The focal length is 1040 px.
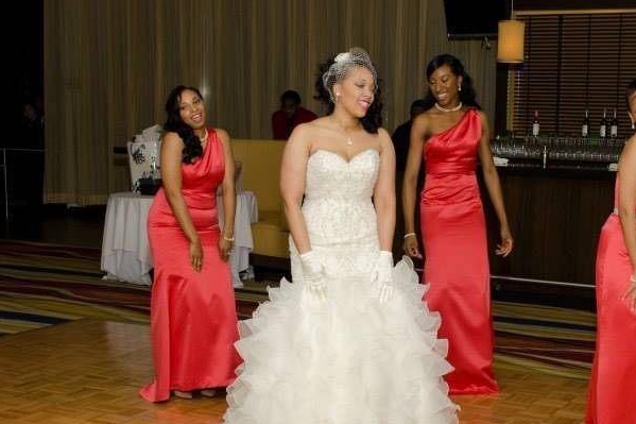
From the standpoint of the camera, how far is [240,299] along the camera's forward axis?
26.6ft

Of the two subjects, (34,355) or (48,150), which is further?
(48,150)

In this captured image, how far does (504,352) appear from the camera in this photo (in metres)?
6.37

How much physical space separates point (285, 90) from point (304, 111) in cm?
154

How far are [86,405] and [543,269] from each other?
3884 millimetres

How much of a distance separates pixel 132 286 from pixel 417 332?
4.88 metres

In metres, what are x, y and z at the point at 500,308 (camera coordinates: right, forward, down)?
(1.39, 7.80, 0.73)

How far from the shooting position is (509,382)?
5.62 metres

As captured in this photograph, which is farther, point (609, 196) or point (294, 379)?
point (609, 196)

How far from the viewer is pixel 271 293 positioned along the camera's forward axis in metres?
4.22

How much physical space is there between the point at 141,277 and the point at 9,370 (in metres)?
3.00

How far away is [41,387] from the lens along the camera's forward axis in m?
5.45

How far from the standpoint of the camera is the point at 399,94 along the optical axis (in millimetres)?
12198

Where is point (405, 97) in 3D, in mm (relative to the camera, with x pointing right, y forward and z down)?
(1022, 12186, -1343)

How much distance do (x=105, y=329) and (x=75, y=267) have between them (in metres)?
2.87

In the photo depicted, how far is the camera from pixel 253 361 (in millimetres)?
4051

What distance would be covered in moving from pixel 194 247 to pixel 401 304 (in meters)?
1.40

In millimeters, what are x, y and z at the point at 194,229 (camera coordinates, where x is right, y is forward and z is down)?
(-617, 5239, 86)

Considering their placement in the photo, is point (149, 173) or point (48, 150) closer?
point (149, 173)

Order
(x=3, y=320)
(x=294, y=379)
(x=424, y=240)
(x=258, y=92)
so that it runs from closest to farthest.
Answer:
(x=294, y=379) < (x=424, y=240) < (x=3, y=320) < (x=258, y=92)

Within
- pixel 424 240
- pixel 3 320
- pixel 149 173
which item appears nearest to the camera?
pixel 424 240

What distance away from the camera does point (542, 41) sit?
1100 cm

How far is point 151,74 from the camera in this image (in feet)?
46.9
